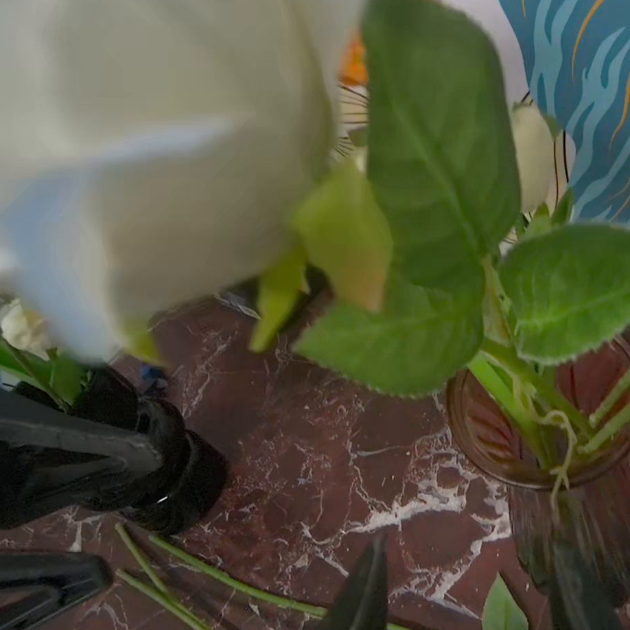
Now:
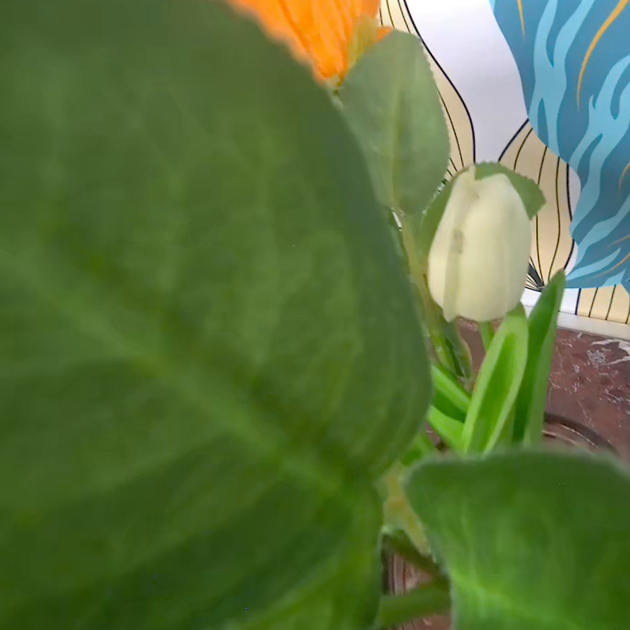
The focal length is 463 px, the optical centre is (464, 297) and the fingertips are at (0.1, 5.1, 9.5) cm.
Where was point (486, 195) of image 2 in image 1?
[524, 119]
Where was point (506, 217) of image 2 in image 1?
[539, 133]
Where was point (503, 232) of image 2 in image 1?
[538, 143]
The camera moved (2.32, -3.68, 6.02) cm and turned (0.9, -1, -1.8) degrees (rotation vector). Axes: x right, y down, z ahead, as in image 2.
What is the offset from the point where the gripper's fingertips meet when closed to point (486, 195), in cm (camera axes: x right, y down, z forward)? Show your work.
Same point in image 1: (524, 119)
Lens distortion: small, but non-square pixels can throw off triangulation
Estimated depth ≈ 12.7 cm
Right of the camera ≈ 0.6 cm
Down from the camera ≈ -2.6 cm
Offset = (right, down, depth) − fingertips = (0.6, -2.6, 12.7) − (0.1, 5.1, 9.5) = (0.5, -7.7, 3.2) cm
Would closing now pinch that exact spot? no
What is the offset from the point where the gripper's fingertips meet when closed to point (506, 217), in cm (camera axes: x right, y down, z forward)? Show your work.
Same point in image 1: (539, 133)
Lens distortion: small, but non-square pixels can throw off triangulation
Estimated depth ≈ 12.8 cm
Right of the camera = (x − centre x) × depth ÷ focal length = (506 − 464) × 12.8 ÷ 463 = 1.2 cm
Down from the camera = (y − centre y) × depth ÷ focal length = (217 − 297) × 12.8 ÷ 463 = -2.2 cm
Offset = (right, down, depth) − fingertips = (1.2, -2.2, 12.8) − (0.1, 5.1, 9.5) = (1.1, -7.3, 3.3) cm
Would closing now pinch that exact spot? no
